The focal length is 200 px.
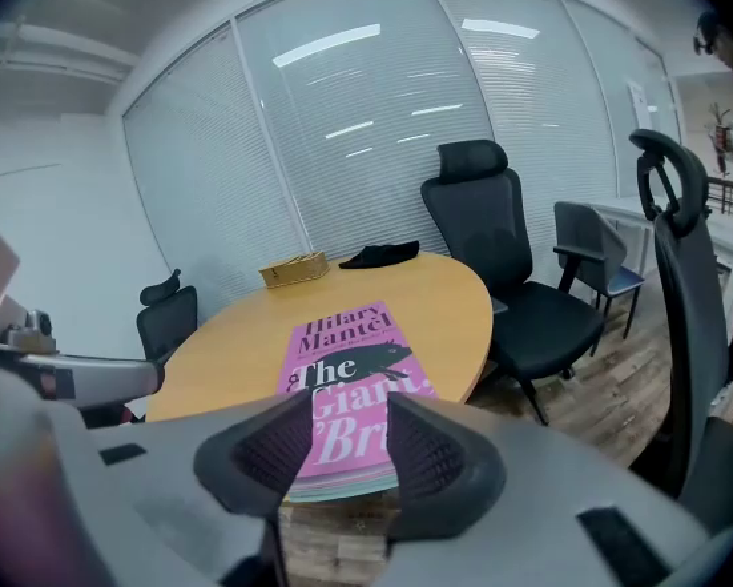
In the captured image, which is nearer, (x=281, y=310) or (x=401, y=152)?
(x=281, y=310)

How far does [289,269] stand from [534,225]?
4.209 feet

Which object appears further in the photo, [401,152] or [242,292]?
[242,292]

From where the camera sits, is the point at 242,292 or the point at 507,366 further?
the point at 242,292

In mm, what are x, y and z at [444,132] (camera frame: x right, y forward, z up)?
(378, 768, 750)

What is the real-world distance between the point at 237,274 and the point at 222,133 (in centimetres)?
80.1

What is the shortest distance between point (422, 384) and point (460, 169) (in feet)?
2.876

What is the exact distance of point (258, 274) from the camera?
3.519ft

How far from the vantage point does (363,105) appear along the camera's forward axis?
2.365 feet

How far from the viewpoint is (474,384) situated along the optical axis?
23.0 cm

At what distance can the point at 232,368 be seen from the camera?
1.193 feet

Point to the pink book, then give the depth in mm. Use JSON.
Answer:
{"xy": [346, 369], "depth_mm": 211}

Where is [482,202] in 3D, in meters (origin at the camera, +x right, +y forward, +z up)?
(0.503, 0.768, 0.388)

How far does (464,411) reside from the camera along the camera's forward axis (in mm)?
76

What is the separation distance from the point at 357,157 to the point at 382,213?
0.955ft

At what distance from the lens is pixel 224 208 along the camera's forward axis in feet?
2.974

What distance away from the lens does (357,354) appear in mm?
228

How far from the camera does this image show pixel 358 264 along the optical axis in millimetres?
762
